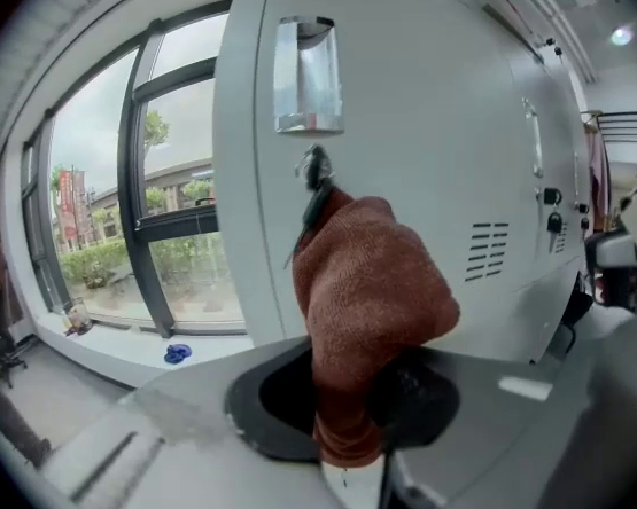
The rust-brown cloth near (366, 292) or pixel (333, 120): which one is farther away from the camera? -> pixel (333, 120)
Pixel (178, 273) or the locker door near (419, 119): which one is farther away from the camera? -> pixel (178, 273)
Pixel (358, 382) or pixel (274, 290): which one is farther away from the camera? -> pixel (274, 290)
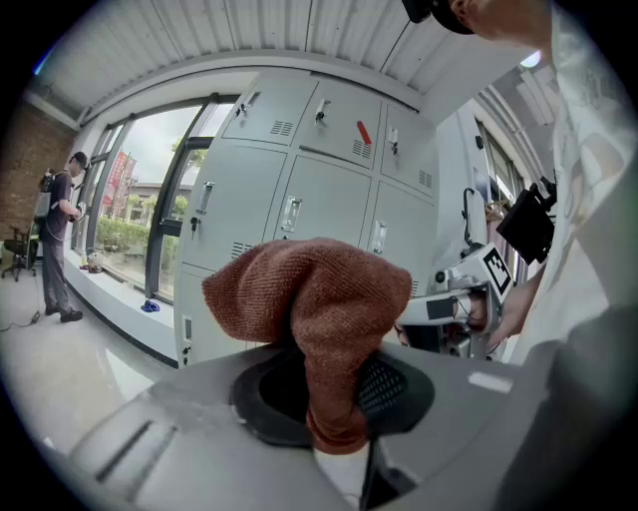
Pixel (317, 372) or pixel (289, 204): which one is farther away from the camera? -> pixel (289, 204)
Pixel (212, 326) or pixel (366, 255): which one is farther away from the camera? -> pixel (212, 326)
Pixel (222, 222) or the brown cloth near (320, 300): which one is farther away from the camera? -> pixel (222, 222)
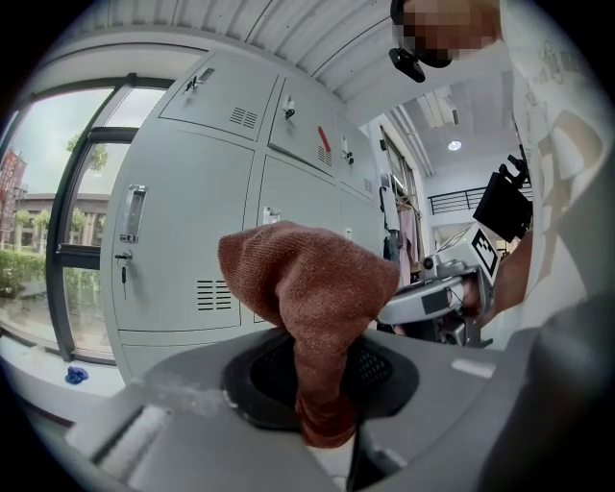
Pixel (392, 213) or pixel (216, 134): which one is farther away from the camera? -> pixel (392, 213)
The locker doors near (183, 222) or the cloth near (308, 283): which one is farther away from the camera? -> locker doors
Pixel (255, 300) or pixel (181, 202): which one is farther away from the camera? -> pixel (181, 202)
